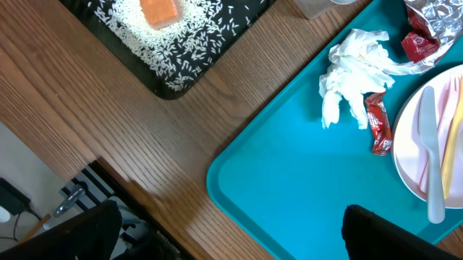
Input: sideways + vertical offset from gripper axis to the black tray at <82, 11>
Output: left 18.3 centimeters / up 7.8 centimeters
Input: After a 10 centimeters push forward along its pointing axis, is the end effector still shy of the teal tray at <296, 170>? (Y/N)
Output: Y
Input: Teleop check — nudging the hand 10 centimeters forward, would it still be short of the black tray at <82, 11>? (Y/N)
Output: Y
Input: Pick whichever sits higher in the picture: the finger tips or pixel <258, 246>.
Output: the finger tips
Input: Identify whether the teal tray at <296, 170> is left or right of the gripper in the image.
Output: right
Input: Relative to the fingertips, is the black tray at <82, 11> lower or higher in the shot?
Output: higher
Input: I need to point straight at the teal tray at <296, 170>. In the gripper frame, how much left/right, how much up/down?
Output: right 8.8 centimeters / down 11.7 centimeters
